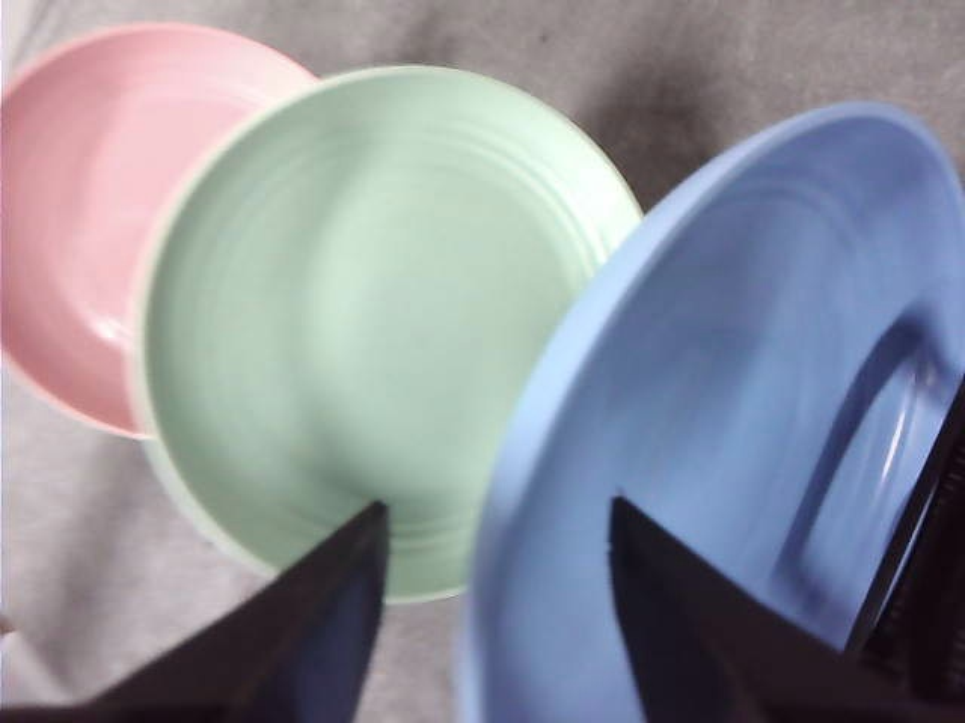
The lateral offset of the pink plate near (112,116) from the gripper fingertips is 17.8 centimetres left.
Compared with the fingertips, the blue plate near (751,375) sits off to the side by 7.0 centimetres right.
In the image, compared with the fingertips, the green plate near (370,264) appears higher.
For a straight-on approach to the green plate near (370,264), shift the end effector 4.9 centimetres left and 1.1 centimetres up.
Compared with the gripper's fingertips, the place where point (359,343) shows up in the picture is higher.
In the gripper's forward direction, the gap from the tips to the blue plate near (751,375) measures 7.0 centimetres.
